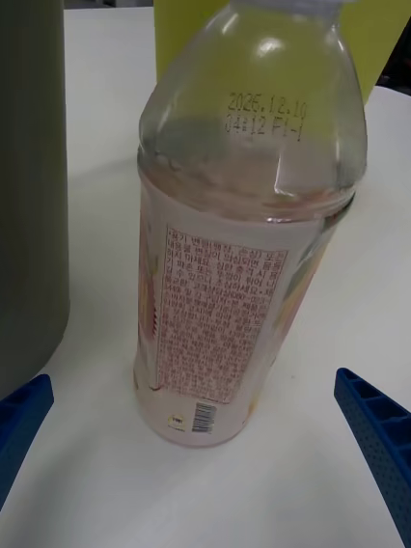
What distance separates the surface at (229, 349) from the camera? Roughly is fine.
approx. 14 cm
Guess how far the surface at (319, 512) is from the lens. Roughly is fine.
approx. 17 cm
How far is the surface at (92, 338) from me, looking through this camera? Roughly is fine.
approx. 22 cm
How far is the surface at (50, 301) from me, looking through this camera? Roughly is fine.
approx. 18 cm
